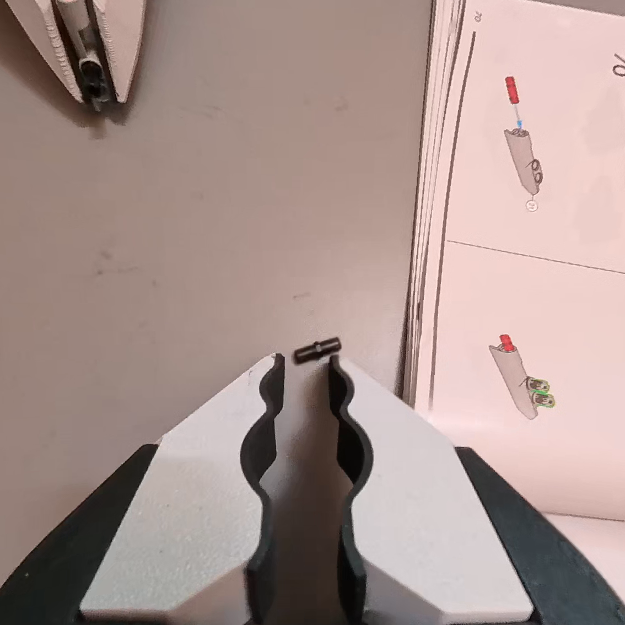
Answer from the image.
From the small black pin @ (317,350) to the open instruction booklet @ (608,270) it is 0.111 m.
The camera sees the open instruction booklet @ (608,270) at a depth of 0.169 m.
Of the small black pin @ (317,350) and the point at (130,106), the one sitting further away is the point at (130,106).
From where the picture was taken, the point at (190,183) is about 0.173 m away.
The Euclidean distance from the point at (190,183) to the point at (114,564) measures 0.140 m.
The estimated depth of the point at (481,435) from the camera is 0.136 m.
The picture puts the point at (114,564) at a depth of 0.062 m.
